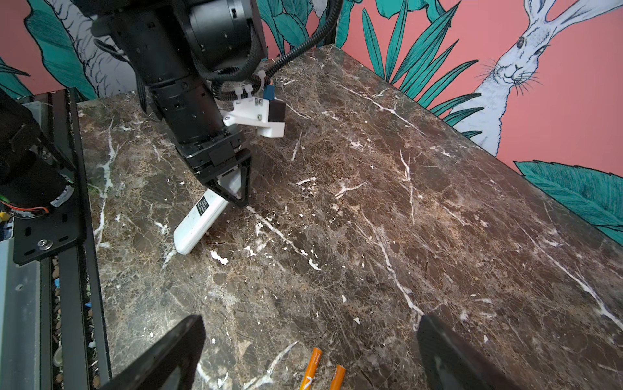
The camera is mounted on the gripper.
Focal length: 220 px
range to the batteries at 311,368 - 24 centimetres
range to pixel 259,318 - 27 centimetres
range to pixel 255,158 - 42 centimetres
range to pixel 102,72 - 51 centimetres
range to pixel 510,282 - 32 centimetres
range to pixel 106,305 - 27 centimetres
